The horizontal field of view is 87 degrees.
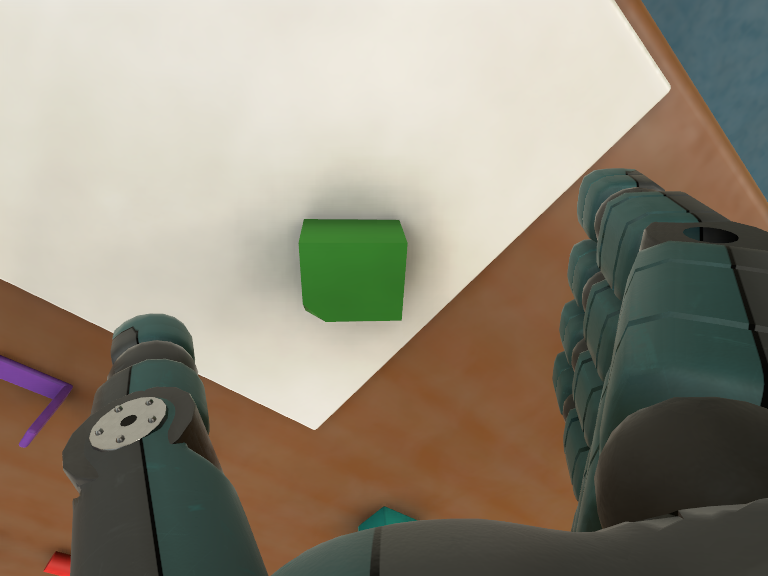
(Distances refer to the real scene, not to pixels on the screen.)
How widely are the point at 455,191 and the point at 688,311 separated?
179mm

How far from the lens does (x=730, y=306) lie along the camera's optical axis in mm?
62

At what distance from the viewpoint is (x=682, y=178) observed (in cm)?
24.6

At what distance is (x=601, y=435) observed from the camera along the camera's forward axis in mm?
64

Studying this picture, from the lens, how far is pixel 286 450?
0.33m

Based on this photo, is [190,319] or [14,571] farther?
[14,571]

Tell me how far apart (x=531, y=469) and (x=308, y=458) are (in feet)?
0.68

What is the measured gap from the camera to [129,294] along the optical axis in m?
0.24

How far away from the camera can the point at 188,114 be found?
0.20 meters

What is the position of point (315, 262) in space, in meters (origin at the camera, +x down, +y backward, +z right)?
(-0.013, -0.208, -0.035)

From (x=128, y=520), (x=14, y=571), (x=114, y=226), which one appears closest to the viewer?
(x=128, y=520)

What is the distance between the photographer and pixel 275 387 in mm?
291

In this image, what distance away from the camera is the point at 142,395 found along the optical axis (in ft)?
0.39

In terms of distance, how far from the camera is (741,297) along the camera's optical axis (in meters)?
0.06

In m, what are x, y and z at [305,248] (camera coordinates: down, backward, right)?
(-0.020, -0.203, -0.039)

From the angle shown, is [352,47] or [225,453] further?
[225,453]

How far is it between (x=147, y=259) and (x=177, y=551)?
0.648 feet

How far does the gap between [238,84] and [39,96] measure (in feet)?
0.30

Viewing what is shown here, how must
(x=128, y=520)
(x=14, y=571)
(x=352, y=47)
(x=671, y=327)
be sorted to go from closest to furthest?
(x=671, y=327)
(x=128, y=520)
(x=352, y=47)
(x=14, y=571)

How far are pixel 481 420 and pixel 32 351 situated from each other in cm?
32.8

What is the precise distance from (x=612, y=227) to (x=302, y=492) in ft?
1.14

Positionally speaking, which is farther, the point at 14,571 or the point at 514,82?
the point at 14,571

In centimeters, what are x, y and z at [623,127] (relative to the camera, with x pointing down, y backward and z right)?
(-8.8, -22.2, 13.1)
